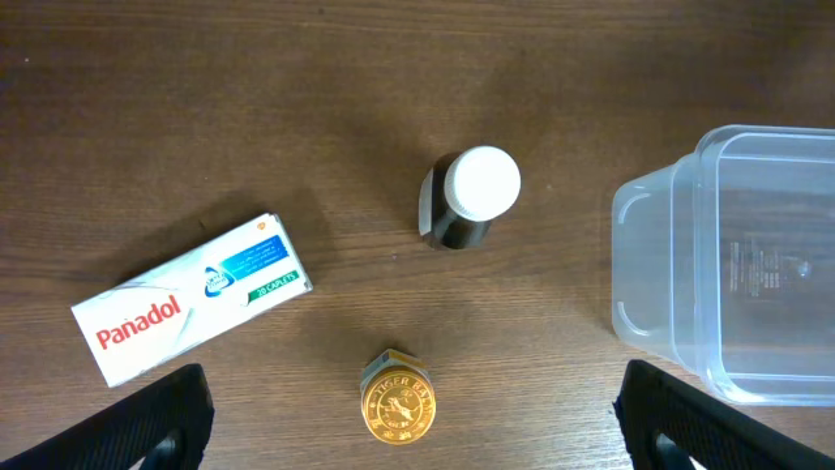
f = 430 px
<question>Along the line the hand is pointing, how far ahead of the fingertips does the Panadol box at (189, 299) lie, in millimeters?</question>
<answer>Around 126 millimeters to go.</answer>
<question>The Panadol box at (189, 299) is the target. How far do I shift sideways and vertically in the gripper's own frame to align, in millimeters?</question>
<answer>You'd move 128 millimeters left and 64 millimeters down.</answer>
